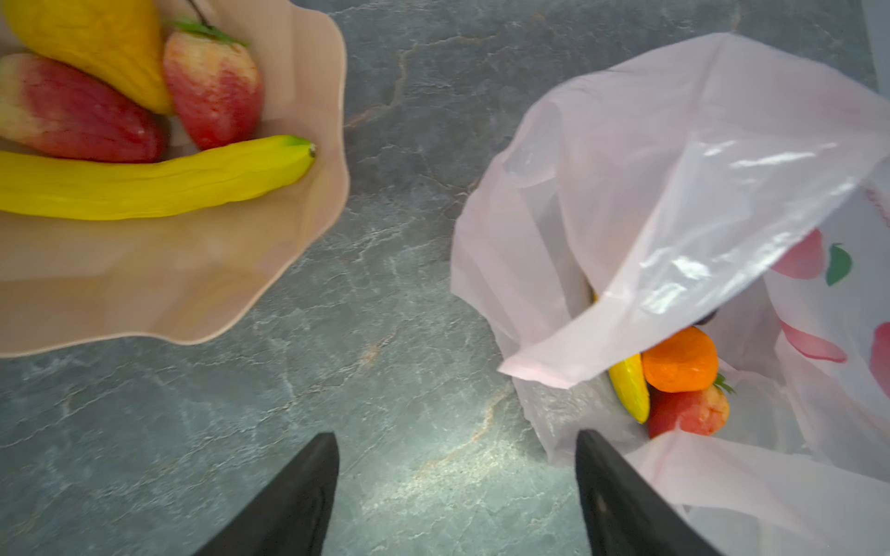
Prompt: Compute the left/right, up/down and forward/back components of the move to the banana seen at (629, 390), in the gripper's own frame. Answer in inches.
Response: right by 6.3, down by 4.7 and forward by 5.5

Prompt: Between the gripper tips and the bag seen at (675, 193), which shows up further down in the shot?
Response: the gripper tips

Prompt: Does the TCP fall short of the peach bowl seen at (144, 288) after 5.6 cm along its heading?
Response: yep

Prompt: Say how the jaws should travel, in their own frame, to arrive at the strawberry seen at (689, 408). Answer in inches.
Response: right by 8.2, down by 5.1 and forward by 5.0

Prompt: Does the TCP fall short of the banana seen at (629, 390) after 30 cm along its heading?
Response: nope

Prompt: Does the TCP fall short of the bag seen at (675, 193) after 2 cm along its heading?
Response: yep

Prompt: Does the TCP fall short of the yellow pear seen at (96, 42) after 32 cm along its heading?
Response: nope

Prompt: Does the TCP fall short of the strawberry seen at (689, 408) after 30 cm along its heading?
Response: nope

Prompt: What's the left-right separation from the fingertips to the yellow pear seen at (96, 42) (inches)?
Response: left by 7.5

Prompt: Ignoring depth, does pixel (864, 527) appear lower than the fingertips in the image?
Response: yep

